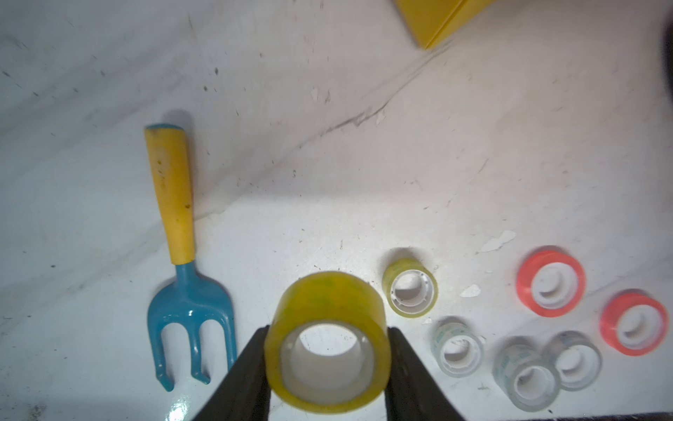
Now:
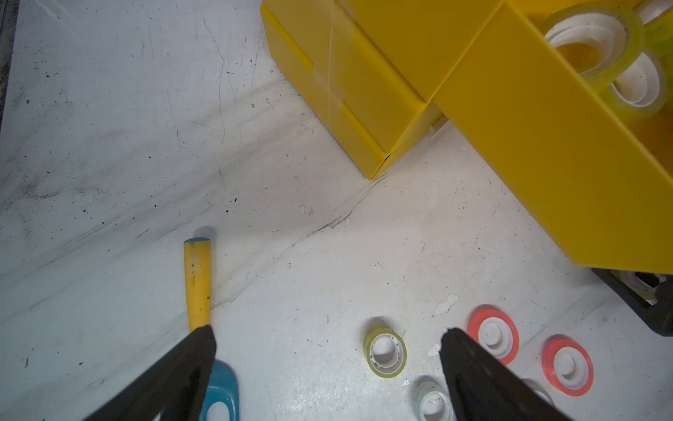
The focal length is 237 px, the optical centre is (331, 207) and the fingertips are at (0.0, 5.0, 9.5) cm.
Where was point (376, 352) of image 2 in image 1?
[398, 287]
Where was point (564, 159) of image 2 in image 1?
out of view
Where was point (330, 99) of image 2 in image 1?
out of view
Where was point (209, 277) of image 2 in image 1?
[188, 180]
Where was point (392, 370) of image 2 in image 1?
[415, 310]
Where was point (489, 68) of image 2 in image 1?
out of view
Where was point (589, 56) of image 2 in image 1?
out of view
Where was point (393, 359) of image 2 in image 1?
[419, 297]
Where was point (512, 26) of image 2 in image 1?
out of view
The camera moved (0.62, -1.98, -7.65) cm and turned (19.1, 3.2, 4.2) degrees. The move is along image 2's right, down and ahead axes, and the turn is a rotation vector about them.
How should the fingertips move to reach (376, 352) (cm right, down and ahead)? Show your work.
Same point in image 1: (398, 287)
Lens distortion: small, but non-square pixels can throw off triangulation
Depth by eye ≈ 25.8 cm
Right of the camera ≈ 4.9 cm
Down from the camera ≈ 14.8 cm
From the fingertips = (right, down, depth) - fingertips = (4.9, 14.8, 25.8) - (0.0, 5.0, 9.5) = (4.9, 9.8, 16.3) cm
Between the fingers? no
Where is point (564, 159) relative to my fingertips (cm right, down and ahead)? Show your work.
Same point in image 1: out of view, so can't triangulate
Depth by eye ≈ 10.3 cm
Right of the camera = (x - centre x) × depth / focal length = (564 - 331) × 10.3 / 237 = 10.1 cm
Down from the camera = (y - centre y) × depth / focal length = (159 - 207) × 10.3 / 237 = -2.1 cm
From the fingertips = (right, down, depth) - fingertips = (10.1, -2.1, 10.3) - (0.0, 5.0, 9.5) = (10.1, -7.1, 0.8) cm
Between the fingers? no
